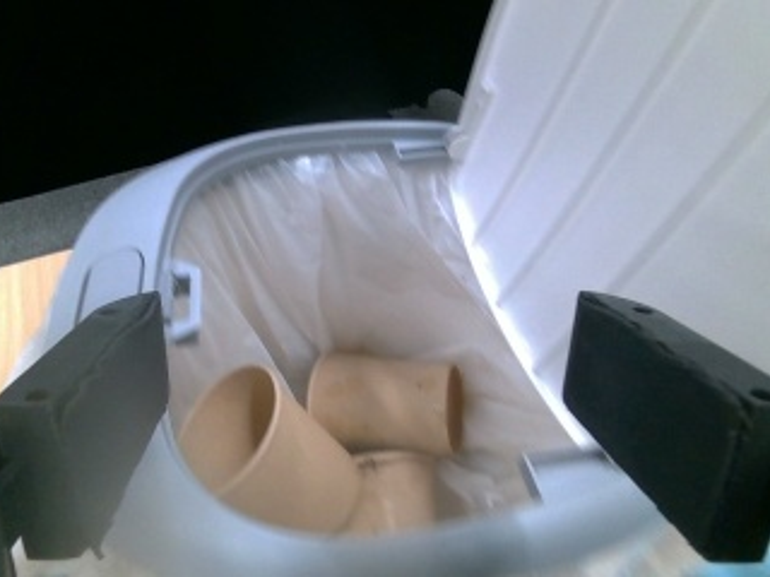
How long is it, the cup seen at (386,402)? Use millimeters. 91 mm
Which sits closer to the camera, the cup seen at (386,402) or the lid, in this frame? the lid
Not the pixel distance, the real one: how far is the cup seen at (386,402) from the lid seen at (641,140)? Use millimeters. 204 mm
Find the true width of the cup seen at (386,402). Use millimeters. 53 mm
